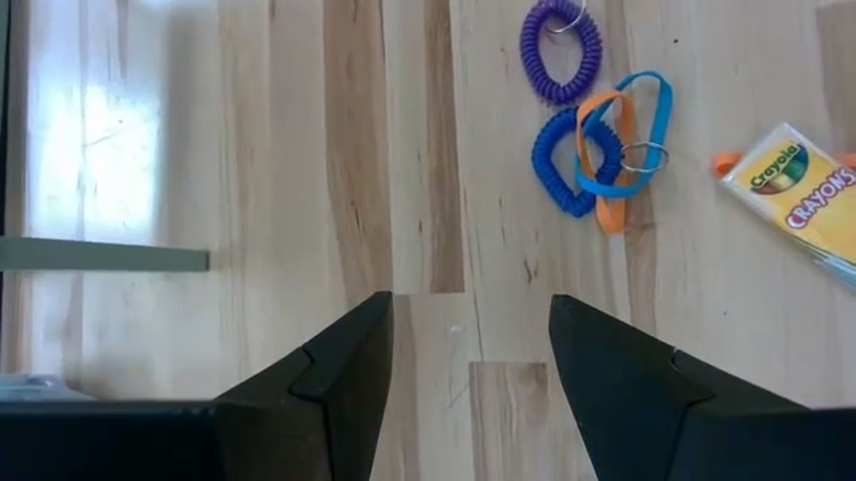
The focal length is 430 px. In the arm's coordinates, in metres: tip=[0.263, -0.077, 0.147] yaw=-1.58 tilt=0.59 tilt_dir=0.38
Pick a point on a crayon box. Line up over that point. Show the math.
Crayon box: at (803, 194)
Going straight down, the gripper lands at: (512, 325)
Offset right in the picture ≈ 0.133 m
Offset up in the picture ≈ 0.056 m
Picture right, in the arm's axes = (cos(yaw), sin(yaw)) = (cos(-1.58), sin(-1.58)) = (-0.009, -1.000)
Picture up, in the arm's axes = (-sin(yaw), cos(yaw)) = (1.000, -0.009)
Move = offset right × picture right + offset up × picture up = 0.133 × (-0.009, -1.000) + 0.056 × (1.000, -0.009) = (0.055, -0.134) m
Goal = tip + move = (0.263, -0.077) + (0.055, -0.134) = (0.318, -0.211) m
Distance to move = √(0.055² + (-0.134)²) = 0.145 m
Lined up already (within 0.02 m)? 0.145 ≥ 0.02, so no
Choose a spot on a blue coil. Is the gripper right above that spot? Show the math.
Blue coil: at (562, 159)
Going straight down, the gripper lands at: (512, 325)
Offset right in the picture ≈ 0.031 m
Offset up in the picture ≈ 0.090 m
Picture right, in the arm's axes = (cos(yaw), sin(yaw)) = (cos(-1.58), sin(-1.58)) = (-0.009, -1.000)
Picture up, in the arm's axes = (-sin(yaw), cos(yaw)) = (1.000, -0.009)
Move = offset right × picture right + offset up × picture up = 0.031 × (-0.009, -1.000) + 0.090 × (1.000, -0.009) = (0.090, -0.032) m
Goal = tip + move = (0.263, -0.077) + (0.090, -0.032) = (0.353, -0.109) m
Distance to move = √(0.090² + (-0.032)²) = 0.096 m
Lined up (within 0.02 m)? 0.096 ≥ 0.02, so no
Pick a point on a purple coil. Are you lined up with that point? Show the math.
Purple coil: at (562, 52)
Going straight down, the gripper lands at: (512, 325)
Offset right in the picture ≈ 0.035 m
Offset up in the picture ≈ 0.150 m
Picture right, in the arm's axes = (cos(yaw), sin(yaw)) = (cos(-1.58), sin(-1.58)) = (-0.009, -1.000)
Picture up, in the arm's axes = (-sin(yaw), cos(yaw)) = (1.000, -0.009)
Move = offset right × picture right + offset up × picture up = 0.035 × (-0.009, -1.000) + 0.150 × (1.000, -0.009) = (0.150, -0.036) m
Goal = tip + move = (0.263, -0.077) + (0.150, -0.036) = (0.413, -0.113) m
Distance to move = √(0.150² + (-0.036)²) = 0.154 m
Lined up (within 0.02 m)? 0.154 ≥ 0.02, so no
